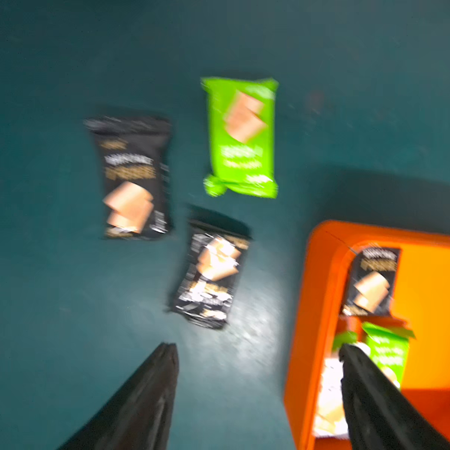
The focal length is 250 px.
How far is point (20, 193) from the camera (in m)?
0.181
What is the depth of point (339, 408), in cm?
20.2
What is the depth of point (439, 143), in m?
0.220
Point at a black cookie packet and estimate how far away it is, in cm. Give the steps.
Position in the image: (201, 300)
Edges: (193, 323), (221, 228)
Size in the image = √((221 − 193)² + (323 − 228)²) = 99 px
Physical size ≈ 7.4 cm
Depth = focal length × physical size / size in the image = 250 × 7.4 / 99 = 18.7 cm
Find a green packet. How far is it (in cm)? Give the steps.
Position in the image: (241, 102)
Edges: (210, 137), (273, 137)
Size in the image = 273 − 210 = 63 px
Physical size ≈ 4.6 cm
Depth = focal length × physical size / size in the image = 250 × 4.6 / 63 = 18.3 cm
